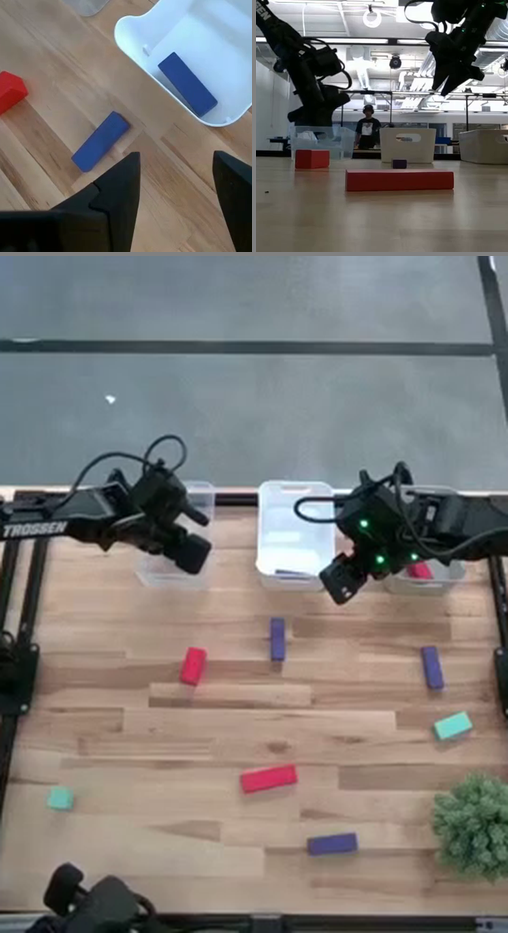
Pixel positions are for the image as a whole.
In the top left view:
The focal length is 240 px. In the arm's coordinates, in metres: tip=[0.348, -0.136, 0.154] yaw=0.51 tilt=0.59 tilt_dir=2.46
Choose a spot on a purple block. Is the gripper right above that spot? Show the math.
Purple block: pixel (187, 82)
Spot straight below the gripper: (201, 163)
Gap right in the picture ≈ -0.012 m
Gap up in the picture ≈ 0.086 m
Picture right, in the arm's axes = (cos(yaw), sin(yaw)) = (cos(0.51), sin(0.51)) = (0.873, 0.488)
Picture up, in the arm's axes = (-sin(yaw), cos(yaw)) = (-0.488, 0.873)
Move = gap right × picture right + gap up × picture up = -0.012 × (0.873, 0.488) + 0.086 × (-0.488, 0.873) = (-0.052, 0.069) m
Goal = tip + move = (0.348, -0.136) + (-0.052, 0.069) = (0.296, -0.067) m
Length of the move = √((-0.052)² + 0.069²) = 0.086 m
Lined up (within 0.02 m)? 0.086 ≥ 0.02, so no
